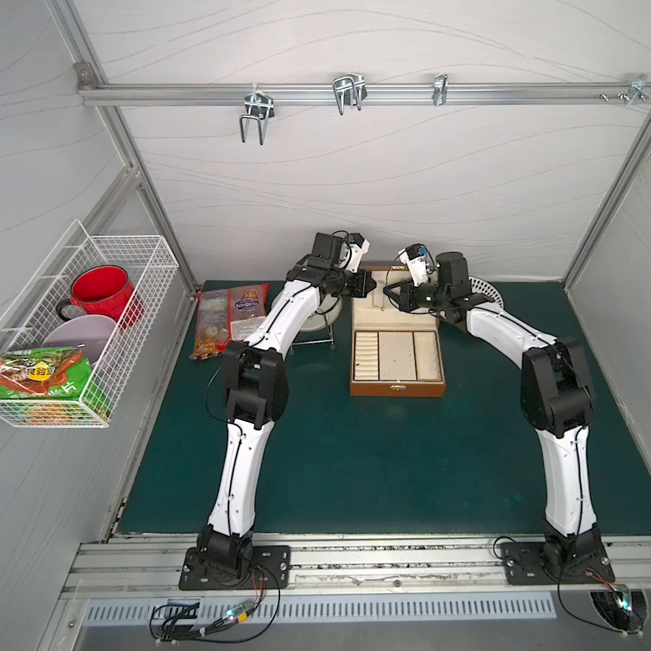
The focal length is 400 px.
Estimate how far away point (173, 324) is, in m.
1.184
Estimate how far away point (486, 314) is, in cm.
72.8
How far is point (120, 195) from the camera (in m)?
0.865
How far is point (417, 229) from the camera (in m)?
1.112
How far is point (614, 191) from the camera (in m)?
1.009
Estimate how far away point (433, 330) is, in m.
1.053
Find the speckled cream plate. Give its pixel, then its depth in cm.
(327, 310), 90.4 cm
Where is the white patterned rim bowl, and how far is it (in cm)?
(477, 286), 120.1 cm
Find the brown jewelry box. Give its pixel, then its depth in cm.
(396, 353), 99.9 cm
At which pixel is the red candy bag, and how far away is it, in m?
(224, 316), 1.095 m
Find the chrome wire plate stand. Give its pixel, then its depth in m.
(331, 340), 1.068 m
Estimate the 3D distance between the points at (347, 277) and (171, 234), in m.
0.554
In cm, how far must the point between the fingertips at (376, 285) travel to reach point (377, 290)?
1.6
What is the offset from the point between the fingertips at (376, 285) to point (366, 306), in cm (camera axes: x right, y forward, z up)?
-2.4, 4.2, -5.2
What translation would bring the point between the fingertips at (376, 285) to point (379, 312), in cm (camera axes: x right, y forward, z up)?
1.0, 5.0, -6.7
